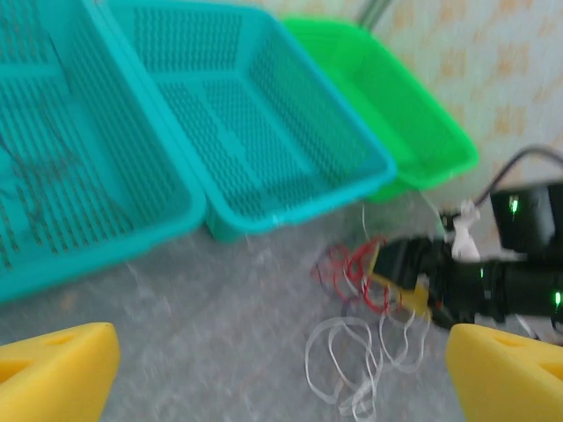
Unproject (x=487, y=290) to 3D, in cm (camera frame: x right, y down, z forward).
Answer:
(19.6, 7.3, 31.9)

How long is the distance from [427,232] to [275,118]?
31.2 cm

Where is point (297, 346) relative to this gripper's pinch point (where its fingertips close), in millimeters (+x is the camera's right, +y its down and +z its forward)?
(21, 111, 279)

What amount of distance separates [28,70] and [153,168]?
237mm

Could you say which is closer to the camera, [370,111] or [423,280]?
[423,280]

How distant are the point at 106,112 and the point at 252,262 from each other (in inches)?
9.22

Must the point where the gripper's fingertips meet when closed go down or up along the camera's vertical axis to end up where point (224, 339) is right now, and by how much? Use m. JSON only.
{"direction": "down", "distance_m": 0.093}

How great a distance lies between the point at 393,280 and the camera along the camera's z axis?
37.0 cm

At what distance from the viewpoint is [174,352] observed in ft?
1.049

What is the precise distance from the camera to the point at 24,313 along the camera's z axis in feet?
0.948

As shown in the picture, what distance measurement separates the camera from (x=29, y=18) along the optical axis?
38.9cm

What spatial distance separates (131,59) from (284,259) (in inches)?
11.00

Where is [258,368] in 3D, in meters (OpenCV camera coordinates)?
(-0.019, 0.156, 0.342)

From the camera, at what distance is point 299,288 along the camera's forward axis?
16.25 inches

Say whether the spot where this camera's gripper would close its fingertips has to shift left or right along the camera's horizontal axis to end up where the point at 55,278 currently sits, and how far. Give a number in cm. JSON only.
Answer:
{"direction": "left", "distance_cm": 14.3}

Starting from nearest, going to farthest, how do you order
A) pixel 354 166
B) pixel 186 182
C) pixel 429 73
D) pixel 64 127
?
pixel 186 182, pixel 64 127, pixel 354 166, pixel 429 73

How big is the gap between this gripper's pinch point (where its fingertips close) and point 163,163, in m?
0.260

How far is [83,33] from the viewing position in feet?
1.269

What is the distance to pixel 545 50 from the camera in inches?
20.07

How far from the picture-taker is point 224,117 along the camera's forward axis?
0.517 metres

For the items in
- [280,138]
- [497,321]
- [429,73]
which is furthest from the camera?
[429,73]

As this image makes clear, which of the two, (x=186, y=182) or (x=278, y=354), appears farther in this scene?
(x=278, y=354)

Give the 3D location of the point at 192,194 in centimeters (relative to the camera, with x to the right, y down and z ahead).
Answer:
(-7.2, -1.5, 29.4)

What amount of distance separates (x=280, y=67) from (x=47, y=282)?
441 mm

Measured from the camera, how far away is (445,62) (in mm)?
621

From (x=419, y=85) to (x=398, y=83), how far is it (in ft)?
0.132
